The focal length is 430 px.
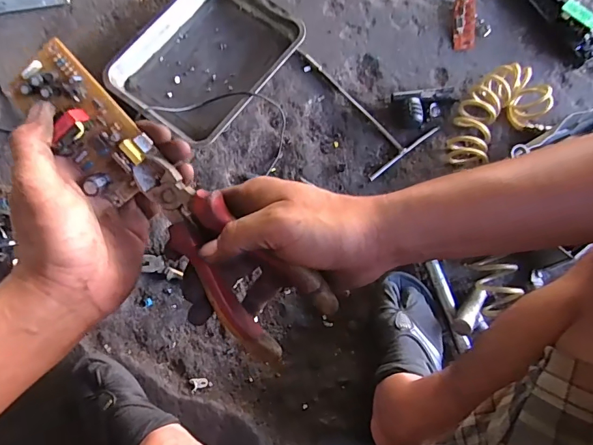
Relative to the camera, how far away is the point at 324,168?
82.6 cm

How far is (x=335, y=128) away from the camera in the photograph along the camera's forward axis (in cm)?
85.6

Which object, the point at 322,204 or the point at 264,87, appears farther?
the point at 264,87

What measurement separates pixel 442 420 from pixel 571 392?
235 millimetres

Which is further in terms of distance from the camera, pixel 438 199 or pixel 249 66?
pixel 249 66

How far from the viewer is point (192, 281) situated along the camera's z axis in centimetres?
31.9

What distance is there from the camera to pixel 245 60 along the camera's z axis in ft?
2.881

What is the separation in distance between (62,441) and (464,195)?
28.50 inches

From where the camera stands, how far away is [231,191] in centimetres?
31.0

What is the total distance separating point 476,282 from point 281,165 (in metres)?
0.417

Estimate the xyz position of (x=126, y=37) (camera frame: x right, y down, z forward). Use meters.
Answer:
(-0.353, -0.384, 0.883)

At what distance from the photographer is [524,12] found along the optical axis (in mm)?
930

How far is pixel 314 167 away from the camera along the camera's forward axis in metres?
0.828

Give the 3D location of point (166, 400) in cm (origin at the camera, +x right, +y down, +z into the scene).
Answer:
(-21.7, 29.6, 69.7)

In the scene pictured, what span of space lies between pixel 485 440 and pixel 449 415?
13.1 cm

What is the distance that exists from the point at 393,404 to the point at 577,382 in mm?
326

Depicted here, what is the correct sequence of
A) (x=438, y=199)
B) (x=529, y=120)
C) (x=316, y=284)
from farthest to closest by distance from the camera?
(x=529, y=120) → (x=316, y=284) → (x=438, y=199)

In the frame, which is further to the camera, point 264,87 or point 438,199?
point 264,87

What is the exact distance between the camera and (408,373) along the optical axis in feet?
2.024

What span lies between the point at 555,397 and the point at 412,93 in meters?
0.663

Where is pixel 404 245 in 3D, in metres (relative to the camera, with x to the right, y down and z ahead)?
(0.071, 0.016, 0.284)

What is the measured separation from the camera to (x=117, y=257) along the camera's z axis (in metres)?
0.294

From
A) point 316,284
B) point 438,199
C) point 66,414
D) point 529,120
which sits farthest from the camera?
point 529,120
